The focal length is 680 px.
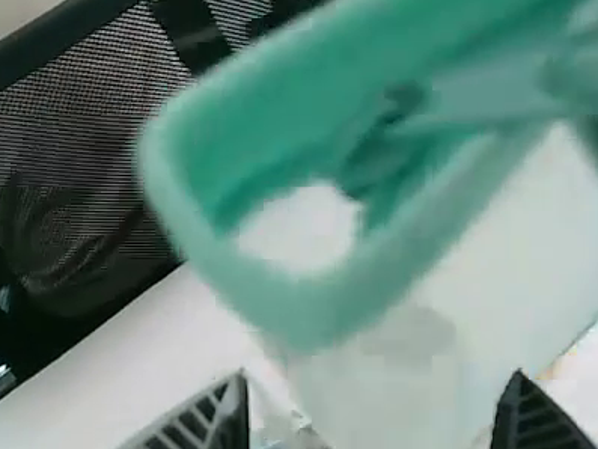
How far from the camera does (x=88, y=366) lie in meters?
0.484

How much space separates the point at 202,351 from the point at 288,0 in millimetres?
388

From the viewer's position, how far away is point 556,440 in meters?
0.104

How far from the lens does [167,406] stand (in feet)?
1.354

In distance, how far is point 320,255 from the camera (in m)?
0.456

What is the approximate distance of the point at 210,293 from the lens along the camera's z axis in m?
0.485

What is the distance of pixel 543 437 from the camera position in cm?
10.5

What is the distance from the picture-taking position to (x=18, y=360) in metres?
0.748

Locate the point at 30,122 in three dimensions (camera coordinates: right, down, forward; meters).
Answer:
(-0.253, -0.096, 0.646)

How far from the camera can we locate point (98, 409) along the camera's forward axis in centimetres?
44.1

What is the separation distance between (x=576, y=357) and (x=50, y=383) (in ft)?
1.177

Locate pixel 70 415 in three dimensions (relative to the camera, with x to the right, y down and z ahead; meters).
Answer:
(-0.154, 0.128, 0.450)

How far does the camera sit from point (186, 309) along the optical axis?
482 millimetres

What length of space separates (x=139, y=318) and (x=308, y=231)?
0.142 m

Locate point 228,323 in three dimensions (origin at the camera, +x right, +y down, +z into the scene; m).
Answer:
(-0.047, 0.066, 0.448)
